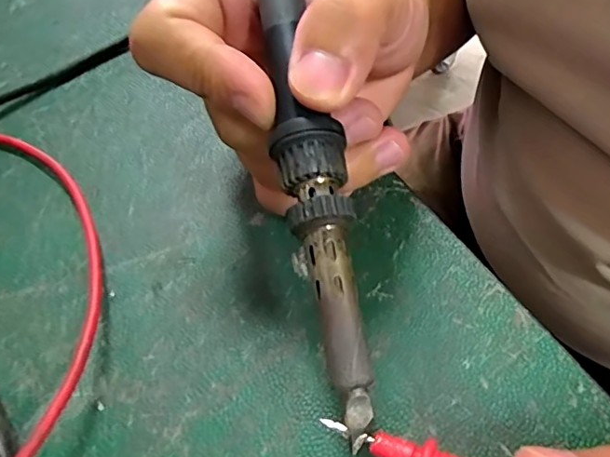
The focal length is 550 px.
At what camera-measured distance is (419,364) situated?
0.594 ft

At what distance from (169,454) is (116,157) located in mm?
136

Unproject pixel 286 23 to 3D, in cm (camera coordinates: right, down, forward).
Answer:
(-0.5, -6.3, 17.1)

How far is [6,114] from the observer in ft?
0.916

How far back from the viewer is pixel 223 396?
0.608ft

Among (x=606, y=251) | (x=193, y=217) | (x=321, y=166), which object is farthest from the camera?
(x=606, y=251)

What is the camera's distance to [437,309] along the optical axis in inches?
7.54

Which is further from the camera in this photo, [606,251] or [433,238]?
[606,251]

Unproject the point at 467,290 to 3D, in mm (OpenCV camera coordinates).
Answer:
(59, 23, 193)

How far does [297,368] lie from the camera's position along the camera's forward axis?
188 mm

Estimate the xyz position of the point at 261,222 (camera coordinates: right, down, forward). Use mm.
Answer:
(-17, -2, 224)

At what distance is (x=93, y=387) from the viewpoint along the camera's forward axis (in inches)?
7.64

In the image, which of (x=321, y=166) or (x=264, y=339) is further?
(x=264, y=339)

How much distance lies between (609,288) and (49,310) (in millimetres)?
257

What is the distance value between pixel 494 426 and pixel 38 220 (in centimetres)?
19.5

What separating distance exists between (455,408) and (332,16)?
0.125 meters

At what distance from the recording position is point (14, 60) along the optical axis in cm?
30.3

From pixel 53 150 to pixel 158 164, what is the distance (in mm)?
52

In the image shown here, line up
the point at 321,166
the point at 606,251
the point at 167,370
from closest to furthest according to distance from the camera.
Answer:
the point at 321,166, the point at 167,370, the point at 606,251

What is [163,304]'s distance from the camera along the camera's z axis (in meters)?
0.209

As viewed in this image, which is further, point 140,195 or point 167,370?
point 140,195

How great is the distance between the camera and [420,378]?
0.179 metres
